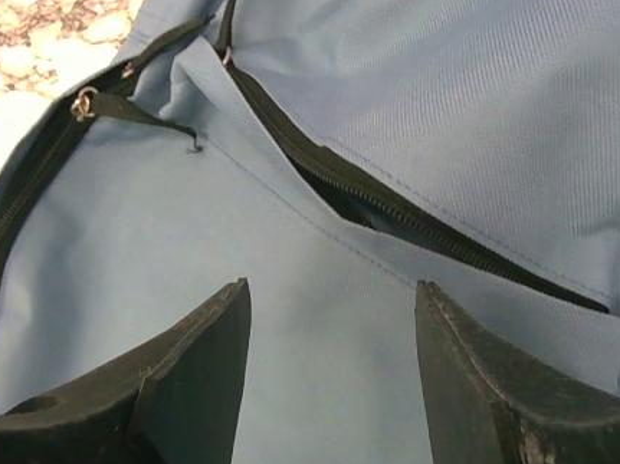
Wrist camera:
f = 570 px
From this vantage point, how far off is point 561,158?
15.2 centimetres

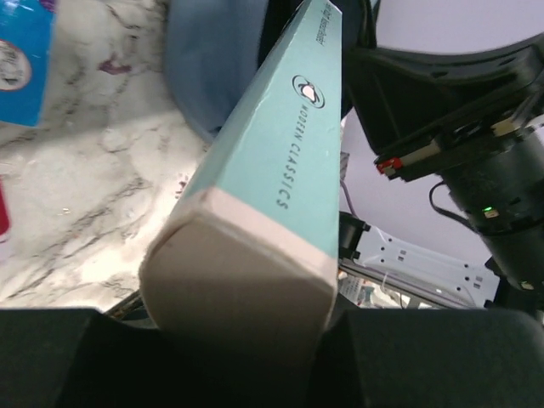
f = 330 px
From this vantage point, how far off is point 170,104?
29.2 centimetres

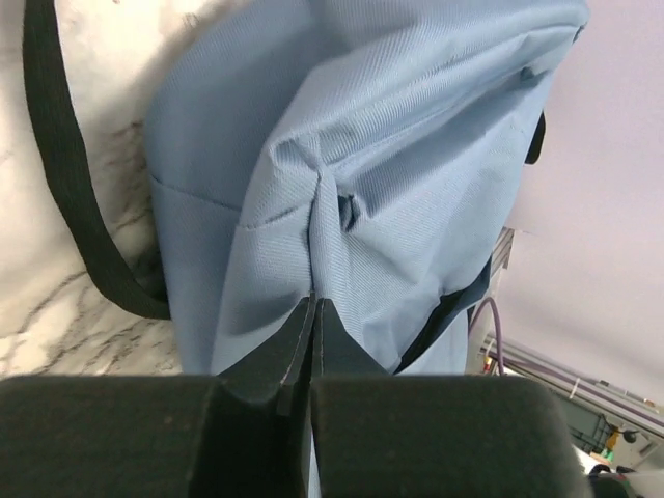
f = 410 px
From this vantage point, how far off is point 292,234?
13.5 centimetres

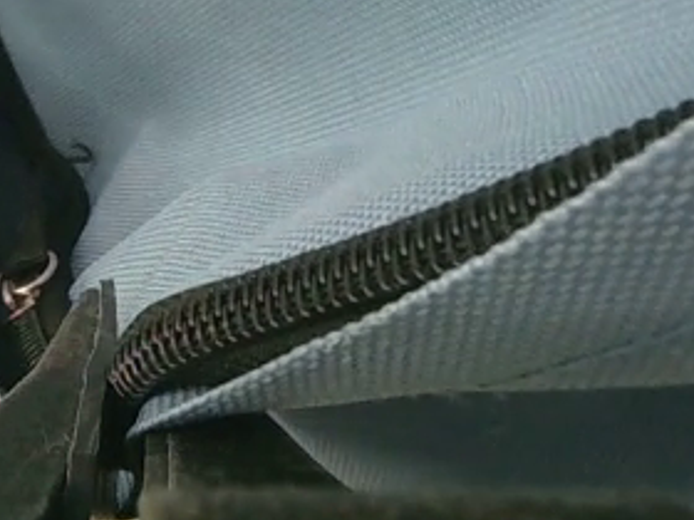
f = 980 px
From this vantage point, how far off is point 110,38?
21.0 centimetres

